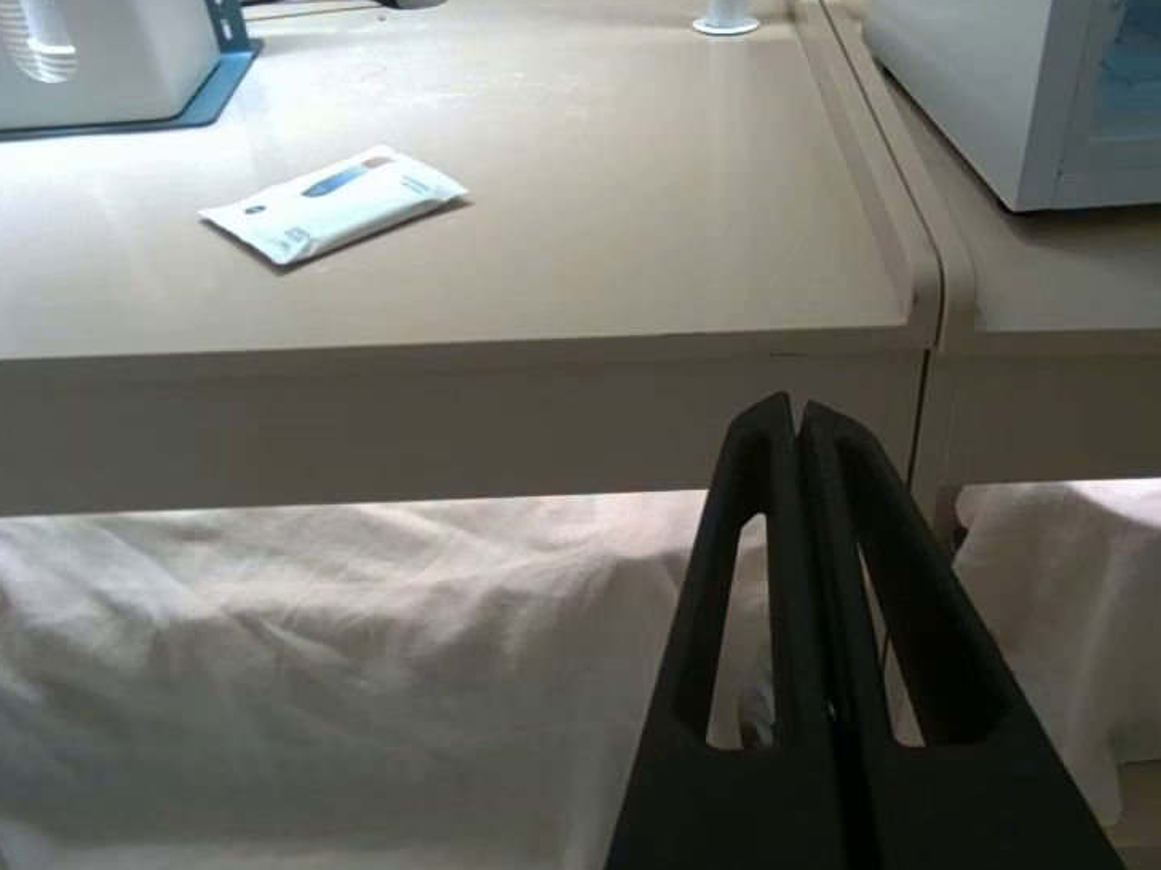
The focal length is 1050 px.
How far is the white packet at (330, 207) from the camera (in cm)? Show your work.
True size ≈ 12.1 cm
Edge pixels: (239, 242), (435, 168)
Size in the image = sqrt((435 - 239)^2 + (242 - 168)^2) = 210 px
Depth = focal length * true size / size in the image = 1050 * 12.1 / 210 = 60.5 cm
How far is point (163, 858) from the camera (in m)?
0.84
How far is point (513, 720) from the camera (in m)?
0.81
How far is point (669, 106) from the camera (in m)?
0.73
